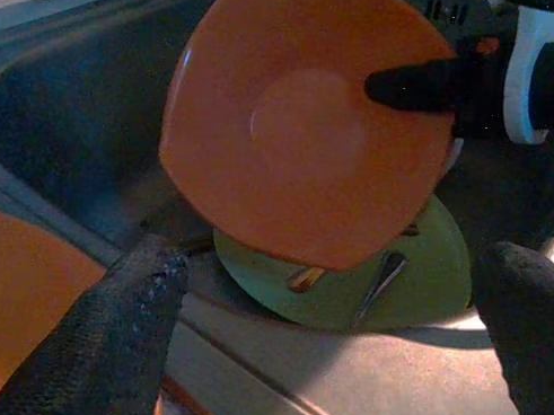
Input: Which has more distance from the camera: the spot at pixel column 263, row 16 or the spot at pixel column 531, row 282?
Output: The spot at pixel column 263, row 16
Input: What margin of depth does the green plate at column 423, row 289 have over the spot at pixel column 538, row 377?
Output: 29.6 centimetres
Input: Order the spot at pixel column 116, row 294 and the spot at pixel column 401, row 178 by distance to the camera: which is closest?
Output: The spot at pixel column 116, row 294
